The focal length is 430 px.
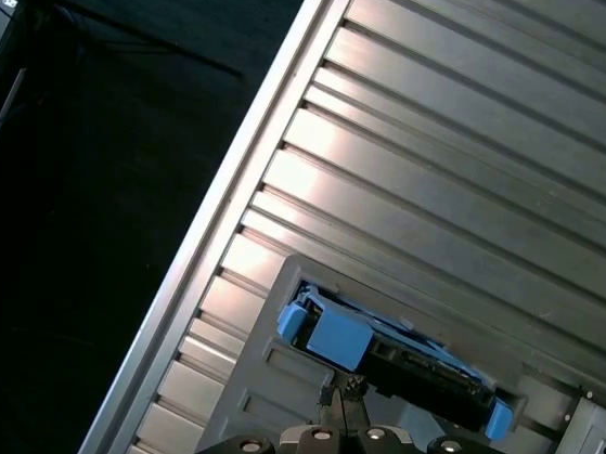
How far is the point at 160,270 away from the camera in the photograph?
46.00 inches

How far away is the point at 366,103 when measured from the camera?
1.202ft

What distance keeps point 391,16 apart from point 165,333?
0.334m

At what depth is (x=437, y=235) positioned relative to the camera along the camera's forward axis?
358 millimetres

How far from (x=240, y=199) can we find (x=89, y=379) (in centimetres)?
105.6

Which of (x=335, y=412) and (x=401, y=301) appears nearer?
(x=335, y=412)

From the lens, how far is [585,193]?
356 millimetres

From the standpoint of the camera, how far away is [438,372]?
0.667 ft

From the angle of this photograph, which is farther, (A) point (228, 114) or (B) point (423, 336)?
(A) point (228, 114)

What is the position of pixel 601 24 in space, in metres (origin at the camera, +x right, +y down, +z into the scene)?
(0.256, -0.174, 0.361)

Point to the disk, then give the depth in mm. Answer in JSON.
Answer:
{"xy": [407, 368], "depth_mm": 203}

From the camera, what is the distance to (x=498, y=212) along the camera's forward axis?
357 mm

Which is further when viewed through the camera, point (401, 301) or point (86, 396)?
point (86, 396)

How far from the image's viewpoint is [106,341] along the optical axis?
3.831 ft

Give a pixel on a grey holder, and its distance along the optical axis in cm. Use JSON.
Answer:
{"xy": [255, 402], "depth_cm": 34.2}

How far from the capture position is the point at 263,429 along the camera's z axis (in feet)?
1.119

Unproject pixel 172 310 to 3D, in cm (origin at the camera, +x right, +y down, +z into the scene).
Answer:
(-11.1, 7.1, 36.6)

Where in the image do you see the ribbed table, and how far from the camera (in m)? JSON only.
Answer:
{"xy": [488, 133], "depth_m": 0.361}

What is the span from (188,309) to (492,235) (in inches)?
10.38

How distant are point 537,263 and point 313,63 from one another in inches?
10.03
